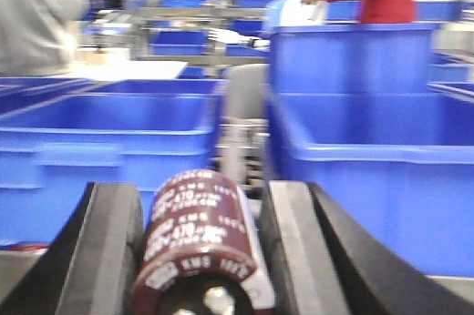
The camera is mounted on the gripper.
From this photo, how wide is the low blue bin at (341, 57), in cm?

13.9 cm.

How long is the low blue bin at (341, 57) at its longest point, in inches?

12.8 in.

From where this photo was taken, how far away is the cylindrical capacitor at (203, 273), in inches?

3.6 in.

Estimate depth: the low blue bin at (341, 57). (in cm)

91.2 cm.

